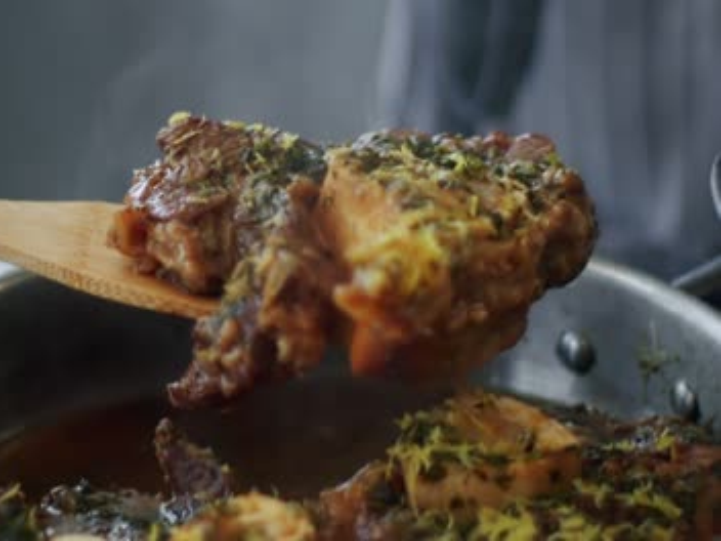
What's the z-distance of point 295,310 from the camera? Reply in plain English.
I'd say 21.2 inches.
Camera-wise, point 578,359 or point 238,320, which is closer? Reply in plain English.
Point 238,320 is nearer.
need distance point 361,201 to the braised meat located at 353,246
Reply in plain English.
About 0.5 inches, straight-line.
